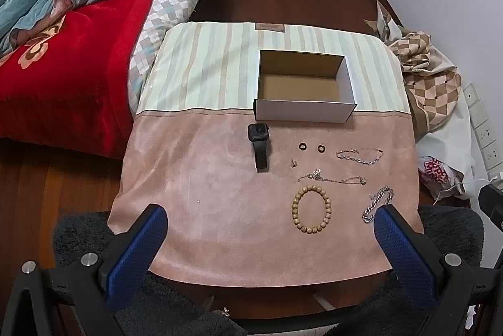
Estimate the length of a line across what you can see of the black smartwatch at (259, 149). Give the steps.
Real span ~ 7.9 cm
Edges: (257, 123), (262, 169)
Span in pixels = sqrt((262 - 257)**2 + (169 - 123)**2) = 46 px
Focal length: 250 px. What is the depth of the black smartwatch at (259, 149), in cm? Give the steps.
Depth = focal length * real span / span in pixels = 250 * 7.9 / 46 = 42.9 cm
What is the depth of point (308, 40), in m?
0.594
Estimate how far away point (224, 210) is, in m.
0.401
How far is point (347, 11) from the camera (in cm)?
140.0
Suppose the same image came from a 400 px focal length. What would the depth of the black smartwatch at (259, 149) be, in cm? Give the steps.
Depth = focal length * real span / span in pixels = 400 * 7.9 / 46 = 68.7 cm
